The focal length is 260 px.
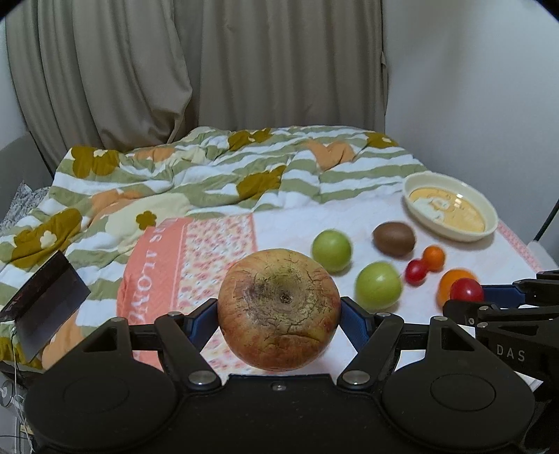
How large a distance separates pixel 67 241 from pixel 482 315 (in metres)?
1.037

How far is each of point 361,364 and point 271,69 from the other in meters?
1.489

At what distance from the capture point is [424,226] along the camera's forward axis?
390 millimetres

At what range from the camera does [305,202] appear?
72.9cm

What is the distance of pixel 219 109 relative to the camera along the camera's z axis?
1.293 m

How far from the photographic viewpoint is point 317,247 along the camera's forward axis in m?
0.317

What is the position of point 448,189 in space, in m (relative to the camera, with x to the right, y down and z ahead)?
(0.356, -0.114, 0.460)

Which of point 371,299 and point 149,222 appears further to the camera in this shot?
point 149,222

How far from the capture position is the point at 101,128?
41.63 inches

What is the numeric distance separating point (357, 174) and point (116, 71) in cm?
126.0

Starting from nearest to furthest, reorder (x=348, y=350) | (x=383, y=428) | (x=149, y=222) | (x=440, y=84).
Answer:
(x=383, y=428) < (x=348, y=350) < (x=149, y=222) < (x=440, y=84)

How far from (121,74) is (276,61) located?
0.822m

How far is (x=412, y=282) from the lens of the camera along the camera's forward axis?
0.300m

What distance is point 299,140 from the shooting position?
1.076 metres

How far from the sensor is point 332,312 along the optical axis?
0.128 meters

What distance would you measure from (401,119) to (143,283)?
142.7 centimetres

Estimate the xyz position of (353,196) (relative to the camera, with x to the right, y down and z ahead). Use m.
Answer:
(0.230, -0.150, 0.789)

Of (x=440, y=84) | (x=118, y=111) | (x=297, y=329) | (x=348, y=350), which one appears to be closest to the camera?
(x=297, y=329)

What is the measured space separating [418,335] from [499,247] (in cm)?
42.2

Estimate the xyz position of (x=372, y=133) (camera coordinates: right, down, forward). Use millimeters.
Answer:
(479, -567, 1197)

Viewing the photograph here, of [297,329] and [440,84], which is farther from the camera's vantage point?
[440,84]

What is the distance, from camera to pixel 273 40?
106.5 cm

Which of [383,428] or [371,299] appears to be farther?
[371,299]
